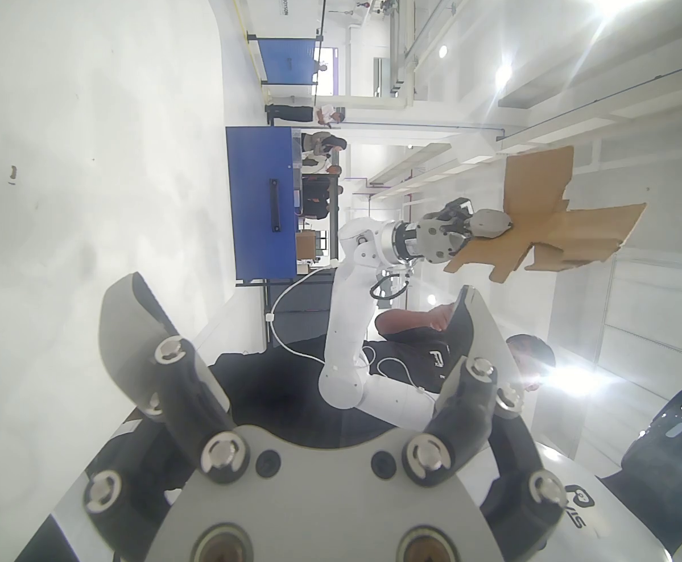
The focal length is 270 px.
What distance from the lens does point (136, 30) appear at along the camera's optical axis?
9.88 inches

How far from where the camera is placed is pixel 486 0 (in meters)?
4.099

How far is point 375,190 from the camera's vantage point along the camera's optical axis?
7.452 metres

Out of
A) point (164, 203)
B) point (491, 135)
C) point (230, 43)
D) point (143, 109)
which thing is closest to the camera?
point (143, 109)

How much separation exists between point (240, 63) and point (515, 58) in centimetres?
427.0

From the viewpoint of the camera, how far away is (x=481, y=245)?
1.096 feet

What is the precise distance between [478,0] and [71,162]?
21.819 feet

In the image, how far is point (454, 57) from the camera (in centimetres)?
513.2

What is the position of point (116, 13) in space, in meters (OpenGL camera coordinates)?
(-0.211, 0.252, -0.215)

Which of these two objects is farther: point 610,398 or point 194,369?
point 610,398

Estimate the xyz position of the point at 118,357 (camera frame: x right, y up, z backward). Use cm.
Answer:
(-6.5, -2.3, -7.4)

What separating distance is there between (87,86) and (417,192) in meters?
8.011

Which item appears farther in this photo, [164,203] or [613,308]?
[613,308]

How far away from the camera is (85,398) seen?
0.184m

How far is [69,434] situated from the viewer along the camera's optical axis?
0.546 ft

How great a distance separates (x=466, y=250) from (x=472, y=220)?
40 mm

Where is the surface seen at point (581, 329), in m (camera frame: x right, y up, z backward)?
(3.866, -0.790, -4.362)

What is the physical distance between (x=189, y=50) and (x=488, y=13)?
619.6 centimetres

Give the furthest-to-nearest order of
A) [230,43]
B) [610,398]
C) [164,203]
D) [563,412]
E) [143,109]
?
[563,412] > [610,398] > [230,43] > [164,203] > [143,109]

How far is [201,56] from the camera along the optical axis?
0.440 m

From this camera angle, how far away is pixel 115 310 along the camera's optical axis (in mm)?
80

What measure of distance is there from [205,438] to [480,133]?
6722mm

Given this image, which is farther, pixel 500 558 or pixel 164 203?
pixel 164 203
